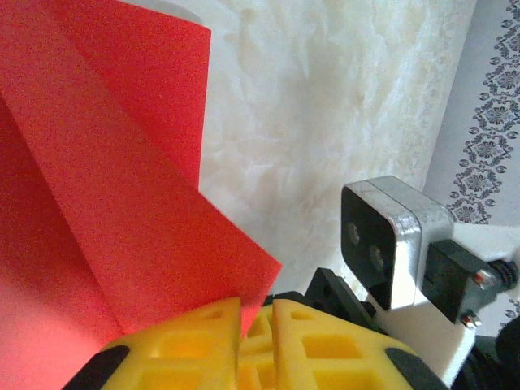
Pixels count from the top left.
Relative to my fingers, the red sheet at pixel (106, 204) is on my left.
